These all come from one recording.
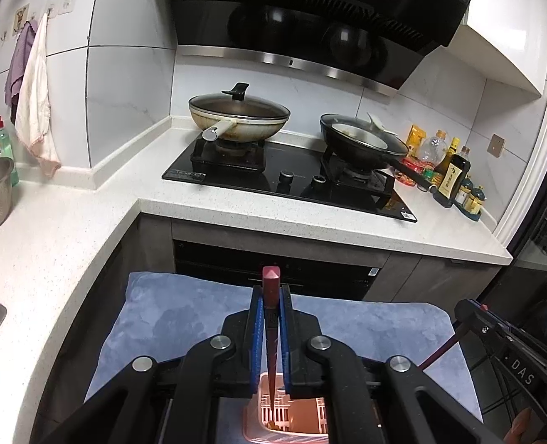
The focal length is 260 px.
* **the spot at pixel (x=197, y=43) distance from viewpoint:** 75 cm
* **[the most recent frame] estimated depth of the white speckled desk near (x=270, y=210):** 60 cm
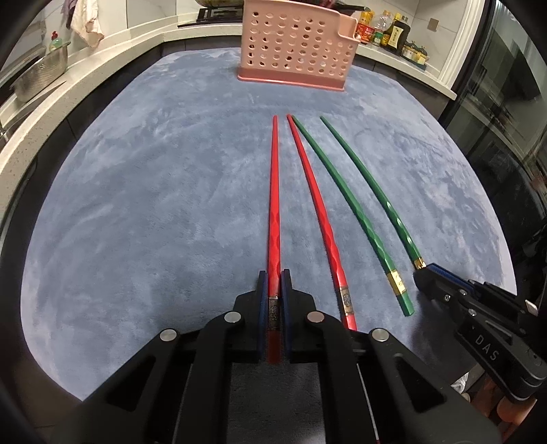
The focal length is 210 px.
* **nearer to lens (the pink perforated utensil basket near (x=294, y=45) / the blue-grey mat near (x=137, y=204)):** the blue-grey mat
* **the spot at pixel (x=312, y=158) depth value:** 20 cm
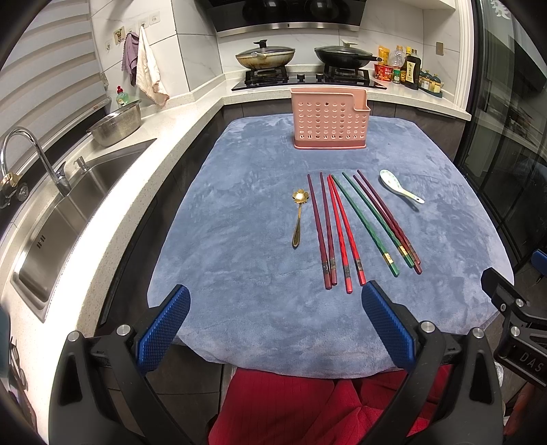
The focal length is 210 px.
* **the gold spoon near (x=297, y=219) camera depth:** 35 cm
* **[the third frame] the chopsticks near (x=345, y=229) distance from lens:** 32 cm
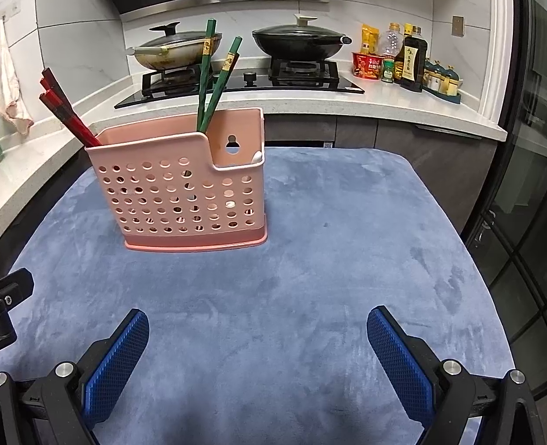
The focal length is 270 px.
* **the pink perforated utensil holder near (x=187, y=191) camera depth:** 26 cm
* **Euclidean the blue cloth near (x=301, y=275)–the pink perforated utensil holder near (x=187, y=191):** 15 cm
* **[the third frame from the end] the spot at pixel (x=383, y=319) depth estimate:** 13 cm
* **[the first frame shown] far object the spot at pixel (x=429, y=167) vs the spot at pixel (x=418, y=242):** the spot at pixel (x=429, y=167)
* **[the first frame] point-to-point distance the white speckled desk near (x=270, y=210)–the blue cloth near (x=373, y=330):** 35 cm
